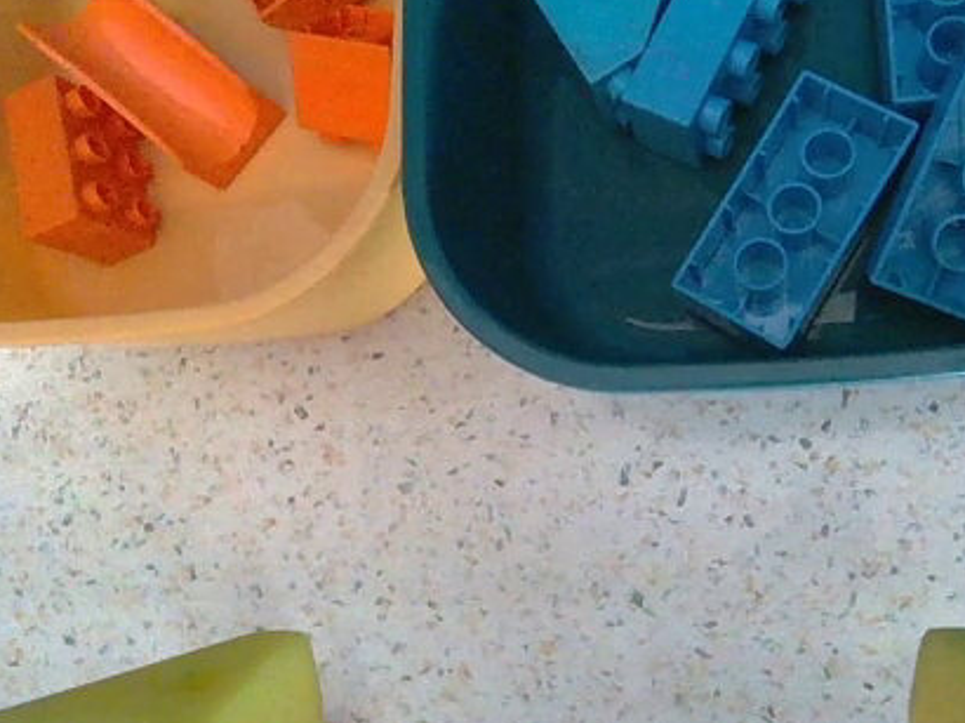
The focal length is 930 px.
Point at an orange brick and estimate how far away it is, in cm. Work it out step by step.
Location: (74, 154)
Edge pixels: (69, 83), (96, 260)
Size in the image = √((96 - 69)² + (260 - 83)²) = 179 px
True size ≈ 5.3 cm
Distance = focal length × true size / size in the image = 930 × 5.3 / 179 = 27.5 cm
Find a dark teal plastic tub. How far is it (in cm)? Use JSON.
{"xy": [556, 231], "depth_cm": 25.4}
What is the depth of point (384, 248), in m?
0.218
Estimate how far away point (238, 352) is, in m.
0.278
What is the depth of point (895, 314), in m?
0.232
